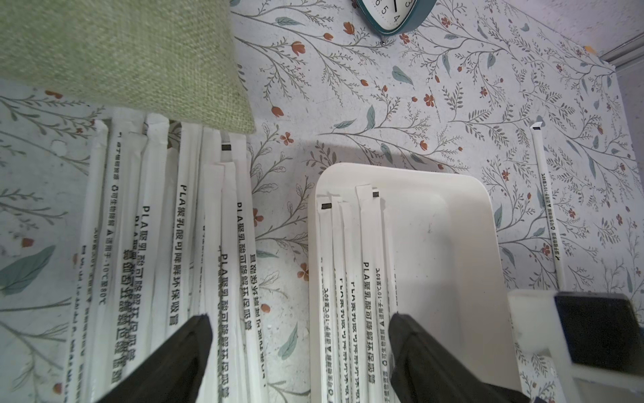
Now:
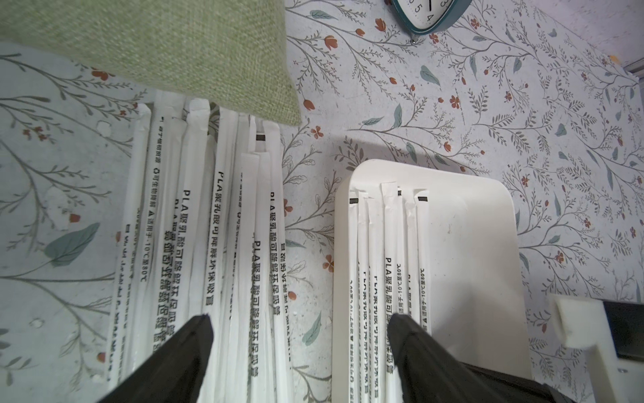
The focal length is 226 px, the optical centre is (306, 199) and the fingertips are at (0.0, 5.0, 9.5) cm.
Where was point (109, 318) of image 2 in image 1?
[66, 345]
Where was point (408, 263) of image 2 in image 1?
[387, 266]
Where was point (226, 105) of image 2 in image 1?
[174, 117]
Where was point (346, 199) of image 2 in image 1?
[316, 205]
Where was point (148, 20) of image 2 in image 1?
[73, 34]
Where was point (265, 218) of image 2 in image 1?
[233, 229]
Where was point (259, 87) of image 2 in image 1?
[203, 97]
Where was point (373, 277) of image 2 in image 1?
[350, 283]
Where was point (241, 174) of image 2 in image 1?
[205, 186]
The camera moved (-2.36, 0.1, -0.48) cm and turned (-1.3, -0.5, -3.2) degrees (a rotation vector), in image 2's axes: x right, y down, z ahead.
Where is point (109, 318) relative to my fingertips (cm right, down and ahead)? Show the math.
In image 1: (66, 345)
Lens distortion: small
Corrected for the turn = (66, 345) rotated by (1.3, 0.5, 3.2) degrees = (66, 323)
Shift in x = 66 - 109 = -43 px
Pixels from centre = 66 - 306 = -240 px
Depth = (focal length × move right - pixels from centre × move ahead) / shift = (226 × (-2.36) - (-240) × (-0.48)) / (-43) = (-533.36 - 115.2) / (-43) = -648.56 / (-43) = 15.1 cm
Right of the camera ≈ -13.2 cm
Down from the camera ≈ 7.5 cm
Offset = (right, down, depth) - fingertips = (-13.2, 7.5, 15.1) - (0.0, 5.0, 9.5) = (-13.2, 2.5, 5.6) cm
Between the fingers? no
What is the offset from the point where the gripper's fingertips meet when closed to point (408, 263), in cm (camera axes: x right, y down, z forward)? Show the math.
In image 1: (387, 266)
Lens distortion: small
Corrected for the turn = (387, 266) rotated by (1.3, 0.5, 3.2) degrees = (385, 265)
Shift in x = 385 - 408 = -23 px
Pixels from centre = 385 - 306 = 79 px
Depth = (focal length × move right - pixels from centre × move ahead) / shift = (226 × (-2.36) - 79 × (-0.48)) / (-23) = (-533.36 - (-37.92)) / (-23) = -495.44 / (-23) = 21.5 cm
Right of the camera ≈ 9.8 cm
Down from the camera ≈ 5.7 cm
Offset = (right, down, depth) - fingertips = (9.8, 5.7, 21.5) - (0.0, 5.0, 9.5) = (9.8, 0.7, 12.0) cm
Between the fingers? no
